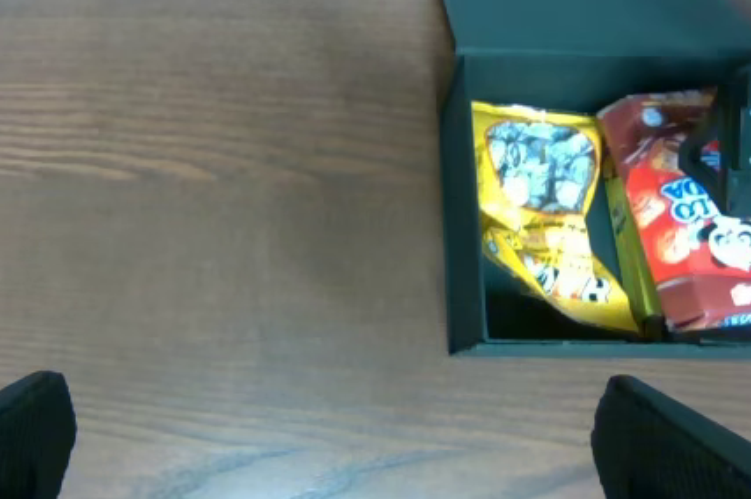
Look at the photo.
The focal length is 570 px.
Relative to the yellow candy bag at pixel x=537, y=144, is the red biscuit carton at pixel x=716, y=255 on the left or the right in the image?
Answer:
right
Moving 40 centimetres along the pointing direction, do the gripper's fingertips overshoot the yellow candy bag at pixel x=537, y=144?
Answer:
yes
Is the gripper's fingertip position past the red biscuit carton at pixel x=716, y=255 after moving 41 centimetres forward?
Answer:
yes
